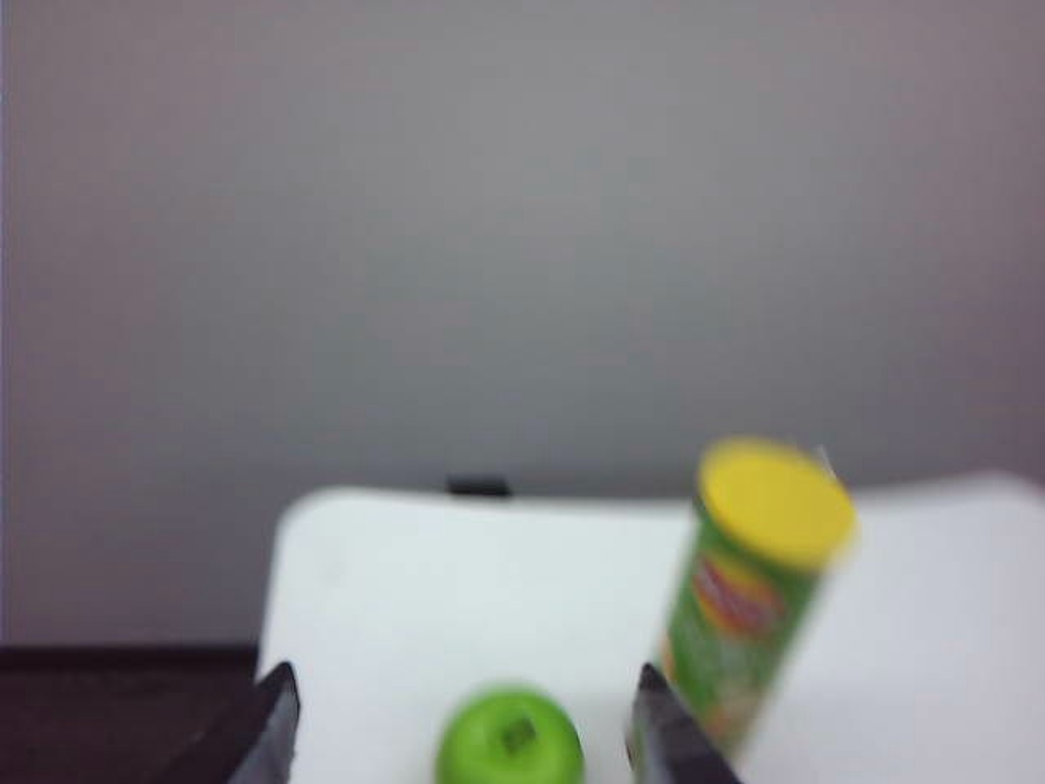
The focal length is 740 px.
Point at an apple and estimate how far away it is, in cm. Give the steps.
Location: (510, 735)
Opposite edges: (443, 735), (577, 735)
Apparent span = 577 - 443 = 134 px
Actual span ~ 7.1 cm
Depth = focal length * actual span / apparent span = 740 * 7.1 / 134 = 39.2 cm
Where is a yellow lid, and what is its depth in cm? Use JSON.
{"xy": [768, 494], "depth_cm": 35.1}
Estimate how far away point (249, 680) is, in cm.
121.3
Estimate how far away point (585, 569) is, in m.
0.58
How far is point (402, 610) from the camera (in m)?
0.53
